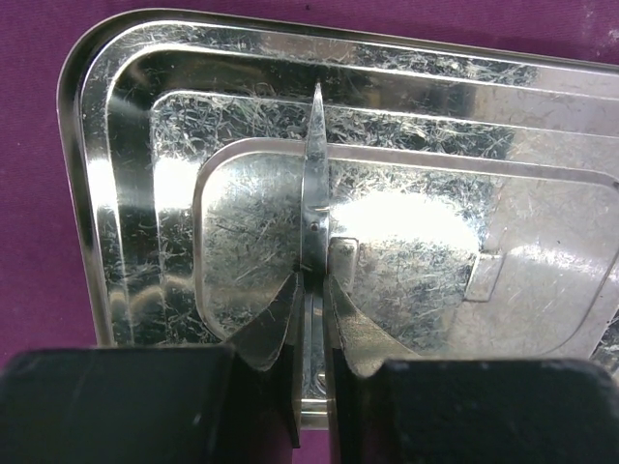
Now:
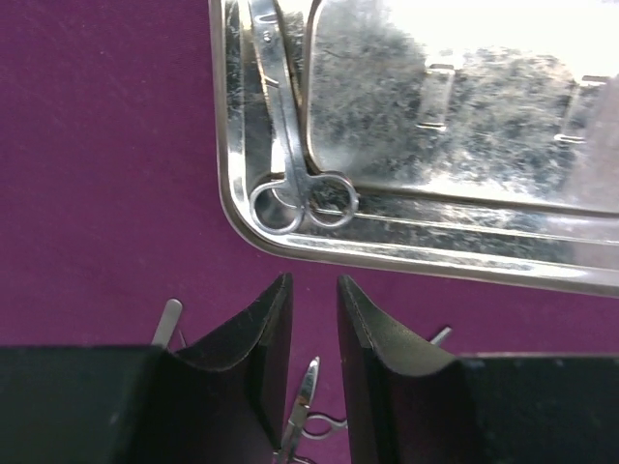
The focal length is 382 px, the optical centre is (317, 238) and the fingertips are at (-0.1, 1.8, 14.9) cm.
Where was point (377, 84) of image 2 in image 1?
[278, 256]
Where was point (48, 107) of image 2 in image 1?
out of view
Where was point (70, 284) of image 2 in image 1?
out of view
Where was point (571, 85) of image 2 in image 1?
[471, 257]
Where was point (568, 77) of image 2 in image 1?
[467, 251]
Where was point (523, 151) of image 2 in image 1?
[431, 312]
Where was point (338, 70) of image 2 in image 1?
[233, 243]
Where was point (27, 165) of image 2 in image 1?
out of view
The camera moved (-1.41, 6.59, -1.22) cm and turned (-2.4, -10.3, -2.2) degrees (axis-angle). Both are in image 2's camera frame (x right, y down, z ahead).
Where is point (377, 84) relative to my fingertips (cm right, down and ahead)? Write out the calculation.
In image 1: (278, 256)
Lens distortion: small
With the camera's turn undone = (278, 256) rotated by (2.4, 10.3, 2.2) degrees = (347, 240)
Disparity in y = 240 − 84 = 156 px
Pixels from centre = 240 − 238 = 2 px
Depth = (focal length × move down − pixels from centre × move ahead) / disparity = (382 × 6.59 − 2 × (-1.22)) / 156 = (2517.38 − (-2.44)) / 156 = 2519.82 / 156 = 16.2 cm
Right of the camera = (x − centre x) × depth / focal length = (377 − 317) × 16.2 / 382 = 2.5 cm
Down from the camera = (y − centre y) × depth / focal length = (84 − 238) × 16.2 / 382 = -6.5 cm
Offset = (right, down, depth) − fingertips = (2.5, -6.5, 16.2) − (-0.1, 1.8, 14.9) = (2.6, -8.3, 1.3) cm
Between the fingers? no
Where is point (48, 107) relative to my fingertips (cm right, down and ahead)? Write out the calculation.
In image 1: out of view, so can't triangulate
Depth by eye ≈ 18.3 cm
Right of the camera ≈ -13.1 cm
Down from the camera ≈ -6.3 cm
Offset = (right, down, depth) − fingertips = (-13.1, -6.3, 18.3) − (-0.1, 1.8, 14.9) = (-13.0, -8.1, 3.4) cm
Between the fingers? no
